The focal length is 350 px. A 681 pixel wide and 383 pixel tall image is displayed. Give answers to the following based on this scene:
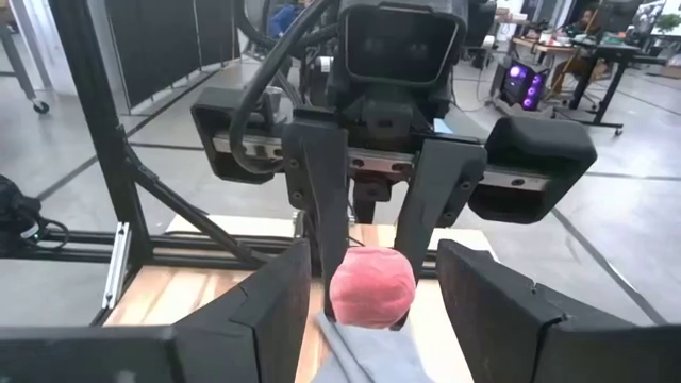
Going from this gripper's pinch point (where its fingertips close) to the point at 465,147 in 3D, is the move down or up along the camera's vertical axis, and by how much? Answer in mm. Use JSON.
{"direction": "up", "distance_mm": 38}

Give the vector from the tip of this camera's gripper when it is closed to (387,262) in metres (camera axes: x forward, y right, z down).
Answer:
(0.006, 0.005, 0.005)

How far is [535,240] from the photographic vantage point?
7.721ft

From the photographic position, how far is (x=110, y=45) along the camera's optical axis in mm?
3221

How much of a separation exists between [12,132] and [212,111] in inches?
159.78

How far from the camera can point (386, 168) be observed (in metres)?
0.176

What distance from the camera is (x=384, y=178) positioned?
18.6cm

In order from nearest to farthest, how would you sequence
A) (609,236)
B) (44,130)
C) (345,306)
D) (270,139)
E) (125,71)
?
1. (345,306)
2. (270,139)
3. (609,236)
4. (44,130)
5. (125,71)

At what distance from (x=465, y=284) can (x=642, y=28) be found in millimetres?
5533

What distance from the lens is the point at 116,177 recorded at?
588 mm

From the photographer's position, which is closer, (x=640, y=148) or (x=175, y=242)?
(x=175, y=242)

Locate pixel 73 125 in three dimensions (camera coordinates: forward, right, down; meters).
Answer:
(3.251, -2.551, -0.652)

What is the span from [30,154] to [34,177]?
1.363 ft

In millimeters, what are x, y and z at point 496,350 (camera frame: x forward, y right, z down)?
(72, 33, 33)

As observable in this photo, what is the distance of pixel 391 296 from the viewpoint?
112 mm

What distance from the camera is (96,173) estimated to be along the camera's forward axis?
254.2 cm

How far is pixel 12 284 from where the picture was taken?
1622 mm

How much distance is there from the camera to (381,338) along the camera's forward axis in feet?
1.908

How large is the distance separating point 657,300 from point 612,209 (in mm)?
1063

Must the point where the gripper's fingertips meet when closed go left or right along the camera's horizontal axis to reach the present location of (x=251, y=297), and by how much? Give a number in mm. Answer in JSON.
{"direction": "left", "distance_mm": 28}

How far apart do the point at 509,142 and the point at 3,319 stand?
2.083 metres

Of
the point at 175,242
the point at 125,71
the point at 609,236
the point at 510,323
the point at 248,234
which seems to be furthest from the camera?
the point at 125,71

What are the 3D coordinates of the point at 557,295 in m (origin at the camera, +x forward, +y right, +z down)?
(0.068, 0.043, 0.020)

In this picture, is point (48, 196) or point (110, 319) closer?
point (110, 319)

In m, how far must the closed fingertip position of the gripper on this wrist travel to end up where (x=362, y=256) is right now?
0.011

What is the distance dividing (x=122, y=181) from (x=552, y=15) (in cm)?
593.4

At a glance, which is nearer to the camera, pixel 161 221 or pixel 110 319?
pixel 110 319
